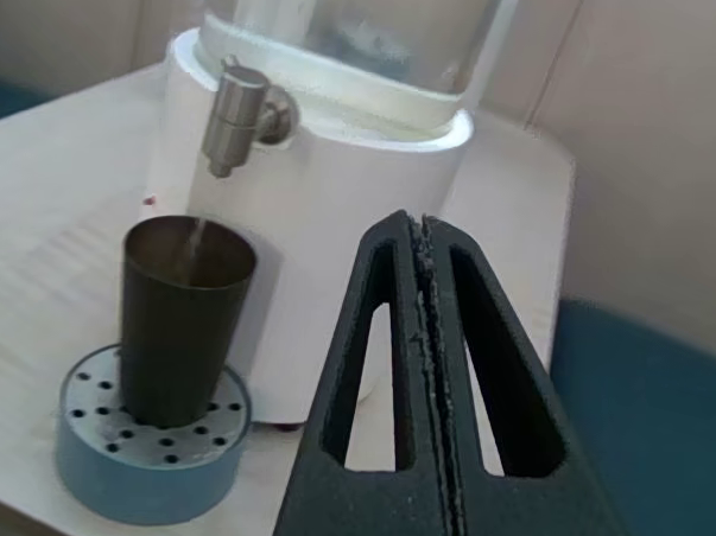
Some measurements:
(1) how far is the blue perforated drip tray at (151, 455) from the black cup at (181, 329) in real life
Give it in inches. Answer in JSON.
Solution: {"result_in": 3.2}
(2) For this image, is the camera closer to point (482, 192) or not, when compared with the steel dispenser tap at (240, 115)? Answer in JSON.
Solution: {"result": false}
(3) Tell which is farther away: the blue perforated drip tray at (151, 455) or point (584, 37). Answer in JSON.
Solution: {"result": "point (584, 37)"}
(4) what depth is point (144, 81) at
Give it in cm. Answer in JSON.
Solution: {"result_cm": 105.1}
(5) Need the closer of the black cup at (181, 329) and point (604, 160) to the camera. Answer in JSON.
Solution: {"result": "black cup at (181, 329)"}
